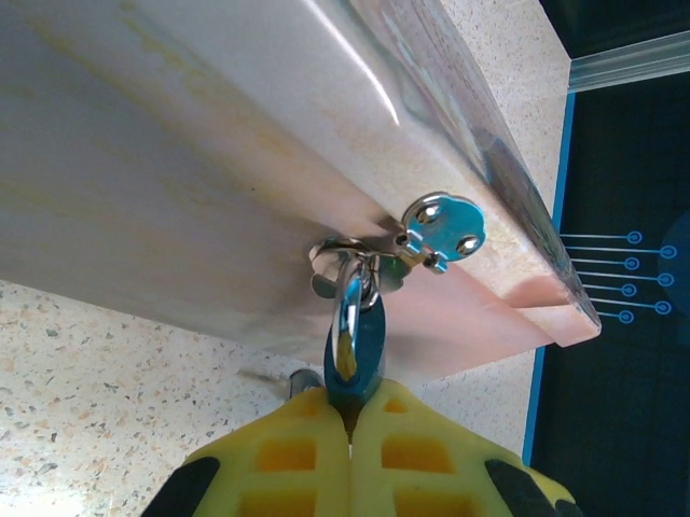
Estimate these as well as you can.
[request] Depth to the pink rectangular tin box @ <216, 140>, please. [cm]
[reply] 6.0
[request] Can you tell how far the spot at pixel <76, 346> is from the camera (cm)?
[reply] 17.0
[request] Camera-wise, the small teal-blue metal padlock @ <356, 350> or the spot at pixel <637, 94>, which is closer?
[reply] small teal-blue metal padlock @ <356, 350>
